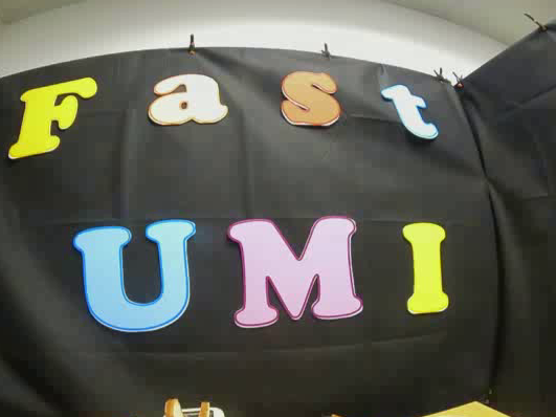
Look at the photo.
Q1. Please give distance of point [237, 281] from point [190, 410]. (in mm) A rough figure will do. Tell me briefly.
A1. roughly 366 mm

Q2. Estimate, in the real 3D scene, the distance from point [462, 116] to point [266, 210]. (in mm) A rough figure will do. Tell me briefly.
A2. Around 1048 mm, point to point.

Q3. Camera distance of point [266, 210] in mm? A rough figure will do. Tell me briefly.
A3. Roughly 888 mm from the viewpoint.

Q4. Which lies at the greater depth: point [486, 242] or point [190, 410]? Tell me briefly.
A4. The farther one is point [486, 242].

